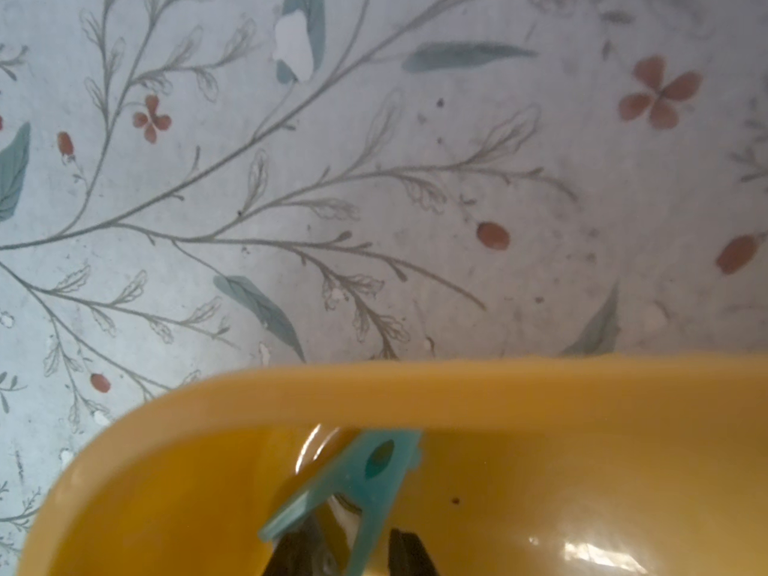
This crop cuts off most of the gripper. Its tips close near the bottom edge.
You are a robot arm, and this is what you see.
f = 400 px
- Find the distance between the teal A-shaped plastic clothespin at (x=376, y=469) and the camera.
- I'd say 10 centimetres.
